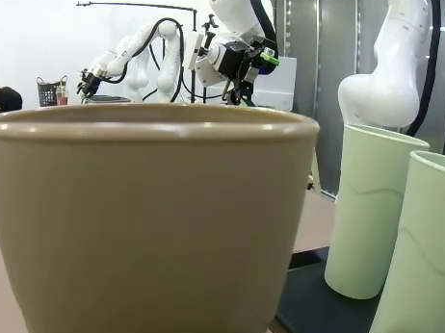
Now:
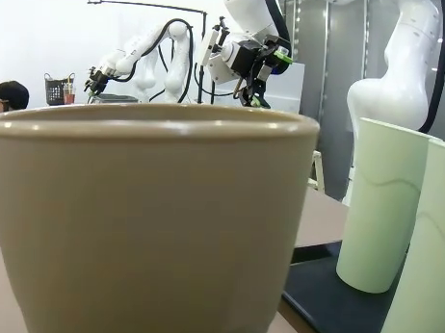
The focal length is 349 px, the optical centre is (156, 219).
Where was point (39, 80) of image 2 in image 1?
[31, 85]
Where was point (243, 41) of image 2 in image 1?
[229, 43]
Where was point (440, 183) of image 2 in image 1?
[419, 200]
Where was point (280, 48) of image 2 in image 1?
[266, 49]
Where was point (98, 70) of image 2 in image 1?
[90, 72]
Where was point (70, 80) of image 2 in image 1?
[63, 83]
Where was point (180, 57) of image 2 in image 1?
[171, 56]
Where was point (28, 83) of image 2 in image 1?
[20, 88]
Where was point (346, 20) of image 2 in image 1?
[337, 12]
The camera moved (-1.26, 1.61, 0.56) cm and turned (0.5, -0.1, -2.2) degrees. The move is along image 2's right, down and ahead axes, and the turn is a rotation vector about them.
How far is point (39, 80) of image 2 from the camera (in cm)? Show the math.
In image 1: (31, 85)
Lens distortion: too large to triangulate
Depth by eye ≈ 272.5 cm
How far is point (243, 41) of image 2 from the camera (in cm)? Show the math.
In image 1: (229, 43)
Lens distortion: too large to triangulate
Depth by eye ≈ 62.7 cm
